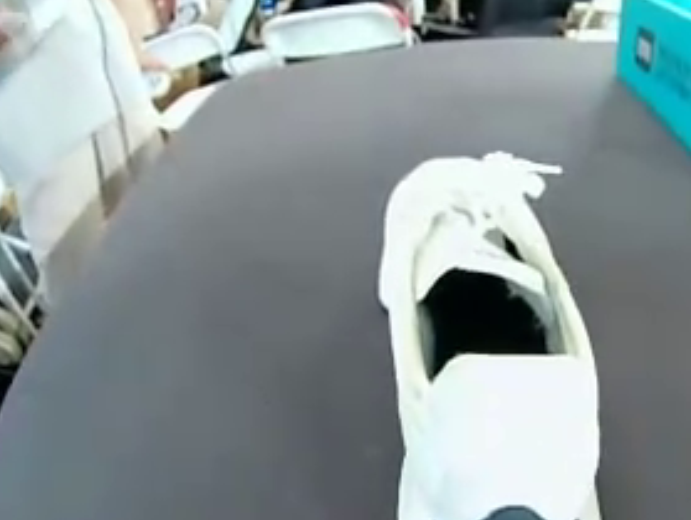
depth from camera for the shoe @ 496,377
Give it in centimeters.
14.4 centimeters
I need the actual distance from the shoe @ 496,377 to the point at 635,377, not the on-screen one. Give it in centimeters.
16.3 centimeters
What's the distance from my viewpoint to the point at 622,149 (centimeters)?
46.8 centimeters
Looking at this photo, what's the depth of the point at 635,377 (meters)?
0.254 meters
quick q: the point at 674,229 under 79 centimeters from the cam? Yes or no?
yes
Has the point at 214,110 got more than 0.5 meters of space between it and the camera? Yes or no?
yes
